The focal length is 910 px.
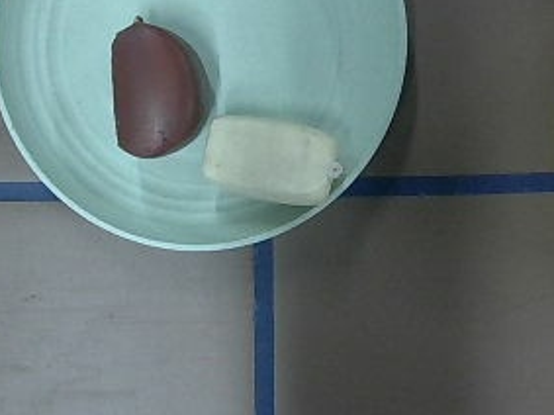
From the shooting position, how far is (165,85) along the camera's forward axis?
41.2 cm

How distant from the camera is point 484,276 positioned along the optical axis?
0.465 metres

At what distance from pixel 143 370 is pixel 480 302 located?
0.176m

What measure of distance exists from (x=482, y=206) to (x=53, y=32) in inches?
9.16

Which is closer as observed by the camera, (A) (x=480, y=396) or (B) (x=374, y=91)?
(B) (x=374, y=91)

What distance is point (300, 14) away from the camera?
450mm

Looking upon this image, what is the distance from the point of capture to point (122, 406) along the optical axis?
0.468 meters

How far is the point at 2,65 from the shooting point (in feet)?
1.411

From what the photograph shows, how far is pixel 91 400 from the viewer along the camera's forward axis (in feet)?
1.535

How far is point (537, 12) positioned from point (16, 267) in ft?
0.960

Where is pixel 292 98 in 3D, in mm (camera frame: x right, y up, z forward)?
(8, 54, 454)

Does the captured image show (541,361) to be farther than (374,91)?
Yes

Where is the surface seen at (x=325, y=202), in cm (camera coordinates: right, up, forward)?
(2.3, 0.2, 43.1)

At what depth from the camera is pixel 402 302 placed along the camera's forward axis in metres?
0.466

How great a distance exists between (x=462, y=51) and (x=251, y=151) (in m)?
0.123

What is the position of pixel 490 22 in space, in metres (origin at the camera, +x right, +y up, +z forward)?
(0.106, 0.092, 0.455)

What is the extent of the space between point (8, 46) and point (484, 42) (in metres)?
0.234

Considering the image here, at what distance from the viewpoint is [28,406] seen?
468mm

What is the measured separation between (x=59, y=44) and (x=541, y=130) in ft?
0.804

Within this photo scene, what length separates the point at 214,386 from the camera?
0.468m
